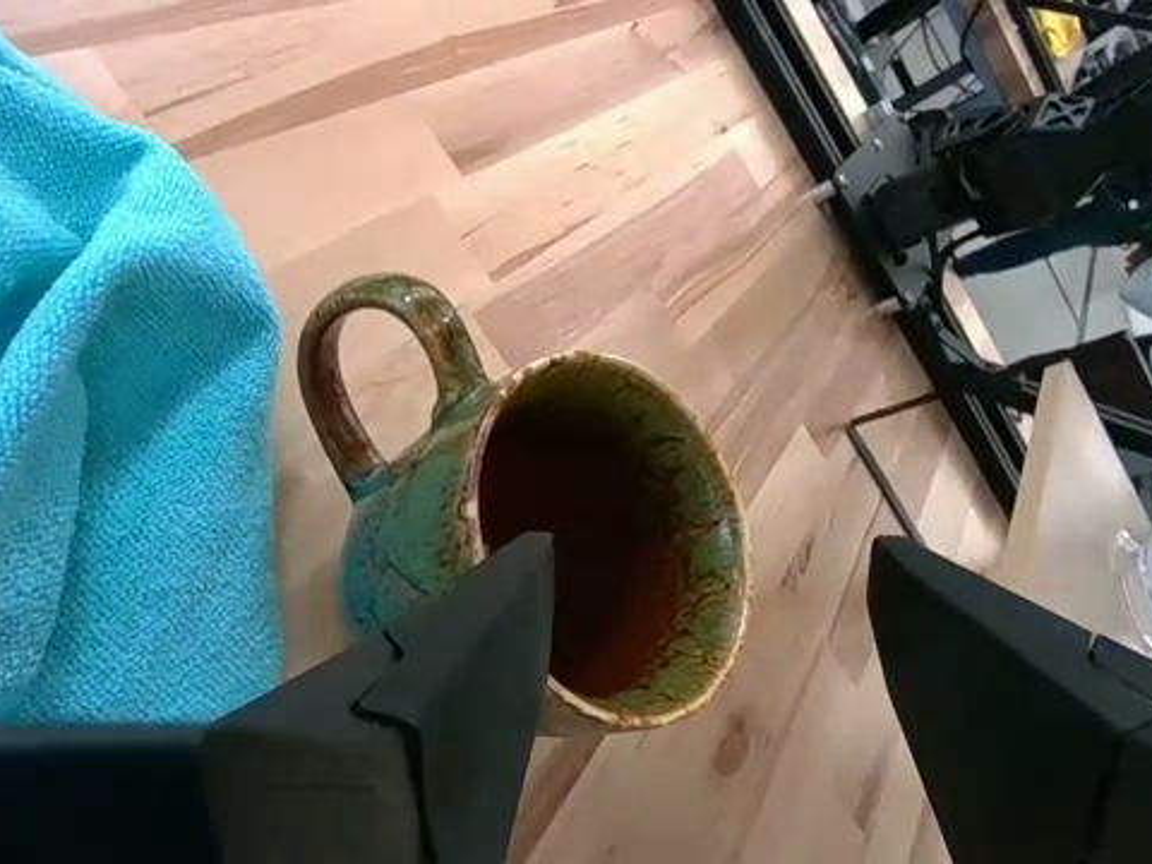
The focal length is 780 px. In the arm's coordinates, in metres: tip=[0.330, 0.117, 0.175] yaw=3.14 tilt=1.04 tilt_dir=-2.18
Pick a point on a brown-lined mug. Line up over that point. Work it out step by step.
Brown-lined mug: at (562, 452)
Going straight down, the gripper lands at: (249, 699)
Error right in the picture: about 0.057 m
Error up in the picture: about 0.076 m
Picture right, in the arm's axes = (cos(yaw), sin(yaw)) = (cos(3.14), sin(3.14)) = (-1.000, 0.002)
Picture up, in the arm's axes = (-sin(yaw), cos(yaw)) = (-0.002, -1.000)
Move = error right * picture right + error up * picture up = 0.057 * (-1.000, 0.002) + 0.076 * (-0.002, -1.000) = (-0.057, -0.076) m
Goal = tip + move = (0.330, 0.117) + (-0.057, -0.076) = (0.273, 0.041) m
Length of the move = sqrt((-0.057)^2 + (-0.076)^2) = 0.095 m
Lined up before moving (within 0.02 m)? 0.095 >= 0.02, so no
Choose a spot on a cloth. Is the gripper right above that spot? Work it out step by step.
Cloth: at (82, 320)
Going straight down, the gripper lands at: (249, 699)
Error right in the picture: about -0.073 m
Error up in the picture: about 0.080 m
Picture right, in the arm's axes = (cos(yaw), sin(yaw)) = (cos(3.14), sin(3.14)) = (-1.000, 0.002)
Picture up, in the arm's axes = (-sin(yaw), cos(yaw)) = (-0.002, -1.000)
Move = error right * picture right + error up * picture up = -0.073 * (-1.000, 0.002) + 0.080 * (-0.002, -1.000) = (0.073, -0.080) m
Goal = tip + move = (0.330, 0.117) + (0.073, -0.080) = (0.403, 0.037) m
Length of the move = sqrt(0.073^2 + (-0.080)^2) = 0.108 m
Lined up (within 0.02 m)? 0.108 >= 0.02, so no
